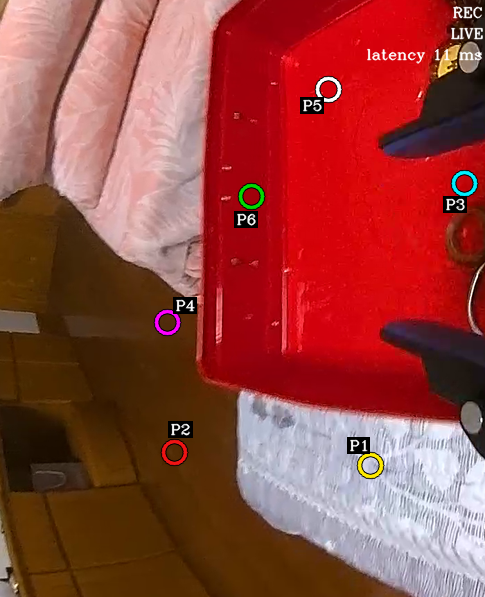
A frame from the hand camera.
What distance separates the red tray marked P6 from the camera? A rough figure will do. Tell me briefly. The depth is 0.27 m.
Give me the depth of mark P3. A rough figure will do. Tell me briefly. Mark P3 sits about 0.18 m away.
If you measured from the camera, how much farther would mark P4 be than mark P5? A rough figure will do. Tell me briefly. Mark P4 sits 1.28 m further back.
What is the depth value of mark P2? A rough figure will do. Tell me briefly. Roughly 1.46 m from the viewpoint.
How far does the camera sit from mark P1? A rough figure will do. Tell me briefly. Its depth is about 0.22 m.
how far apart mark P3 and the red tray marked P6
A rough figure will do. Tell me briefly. It's about 0.14 m.
